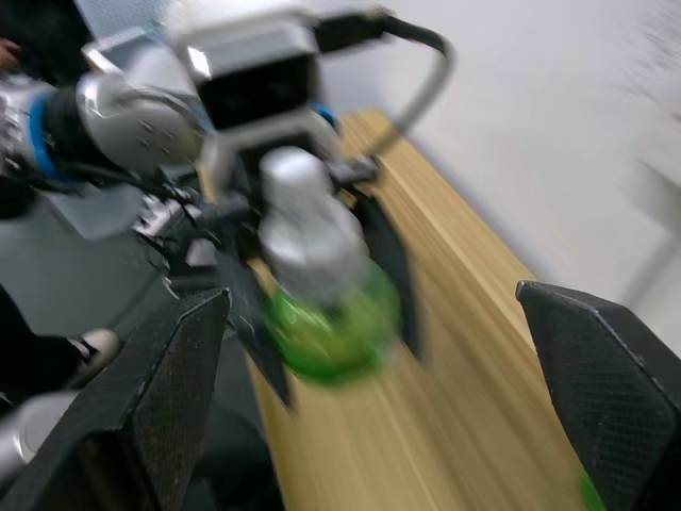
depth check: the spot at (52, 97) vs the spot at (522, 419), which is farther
spot at (522, 419)
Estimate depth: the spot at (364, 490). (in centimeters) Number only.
29.5
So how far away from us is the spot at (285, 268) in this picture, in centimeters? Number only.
13.4
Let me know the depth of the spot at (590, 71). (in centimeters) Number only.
28.3
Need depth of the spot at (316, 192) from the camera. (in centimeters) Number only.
12.1
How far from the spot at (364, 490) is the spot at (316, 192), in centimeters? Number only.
25.4
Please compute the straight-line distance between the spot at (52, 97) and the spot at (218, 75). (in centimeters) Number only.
19.6
